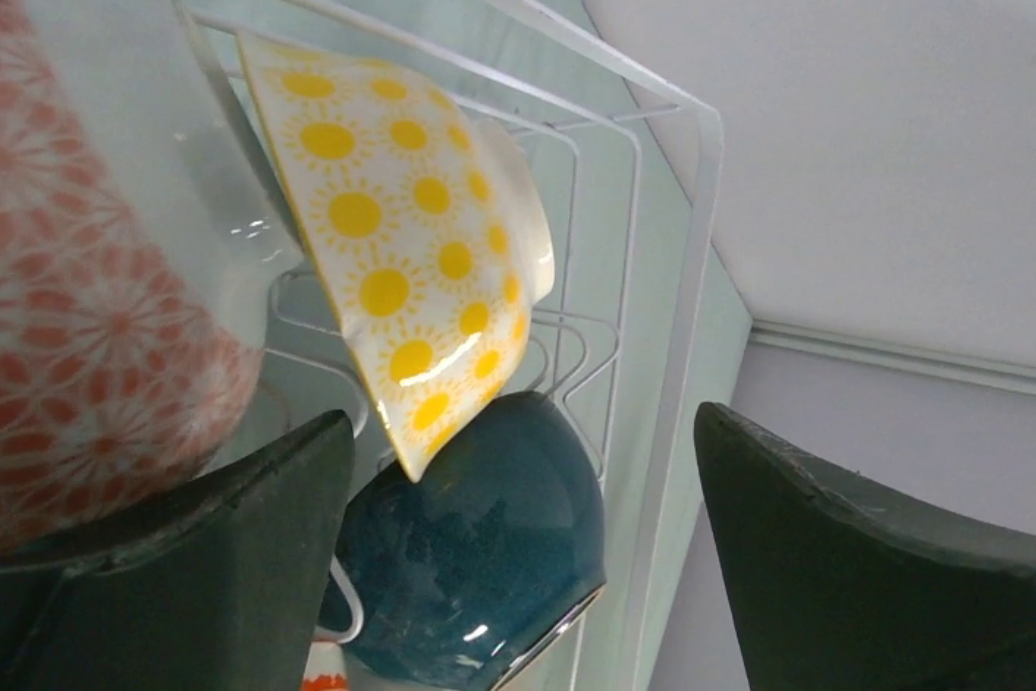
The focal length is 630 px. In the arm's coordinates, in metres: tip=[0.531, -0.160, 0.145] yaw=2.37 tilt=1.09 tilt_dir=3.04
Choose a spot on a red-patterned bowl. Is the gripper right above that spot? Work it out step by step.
Red-patterned bowl: pixel (18, 280)
Going straight down, the gripper lands at: (476, 404)
Gap right in the image ≈ -0.091 m
Gap up in the image ≈ 0.049 m
Image right, in the arm's axes = (cos(yaw), sin(yaw)) = (cos(2.37), sin(2.37)) = (-0.717, 0.697)
Image up, in the arm's axes = (-sin(yaw), cos(yaw)) = (-0.697, -0.717)
Move = gap right × image right + gap up × image up = -0.091 × (-0.717, 0.697) + 0.049 × (-0.697, -0.717) = (0.031, -0.099) m
New position = tip + move = (0.531, -0.160) + (0.031, -0.099) = (0.562, -0.259) m
Distance to move = √(0.031² + (-0.099)²) = 0.104 m
Lined up (within 0.02 m)? 0.104 ≥ 0.02, so no
